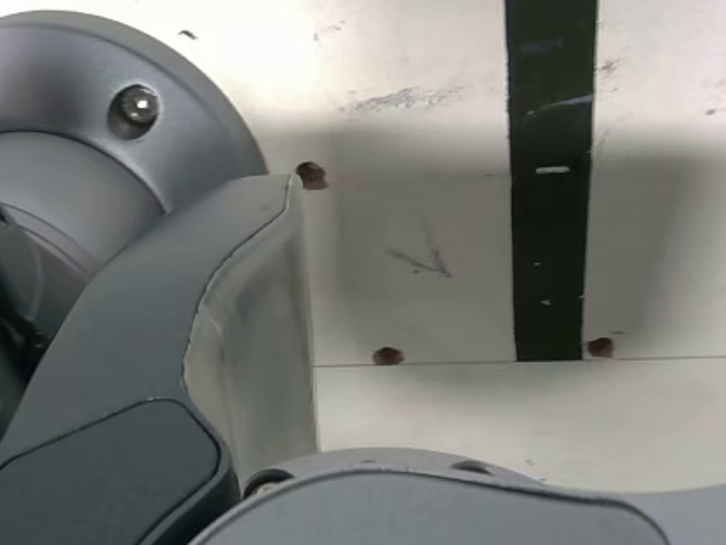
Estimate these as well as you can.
From where the picture was taken, the surface at (354, 46) is about sixteen centimetres away.
From where the picture was taken, the surface at (725, 244) is about nineteen centimetres away.
From where the picture was taken, the surface at (133, 40) is about sixteen centimetres away.
From where the picture was taken, the surface at (141, 512) is about six centimetres away.
